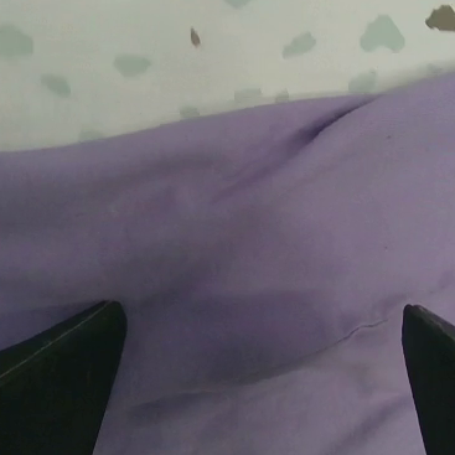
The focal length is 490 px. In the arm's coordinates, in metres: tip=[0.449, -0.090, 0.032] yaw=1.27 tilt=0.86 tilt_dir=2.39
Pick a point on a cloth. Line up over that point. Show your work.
Cloth: at (263, 241)
Spot straight below the gripper: (235, 302)
Gap right in the picture ≈ 0.009 m
Gap up in the picture ≈ 0.021 m
Picture right, in the arm's axes = (cos(yaw), sin(yaw)) = (cos(1.27), sin(1.27)) = (0.296, 0.955)
Picture up, in the arm's axes = (-sin(yaw), cos(yaw)) = (-0.955, 0.296)
Move = gap right × picture right + gap up × picture up = 0.009 × (0.296, 0.955) + 0.021 × (-0.955, 0.296) = (-0.017, 0.015) m
Goal = tip + move = (0.449, -0.090) + (-0.017, 0.015) = (0.432, -0.075) m
Distance to move = √((-0.017)² + 0.015²) = 0.023 m
Lined up to begin with (within 0.02 m)? 0.023 ≥ 0.02, so no
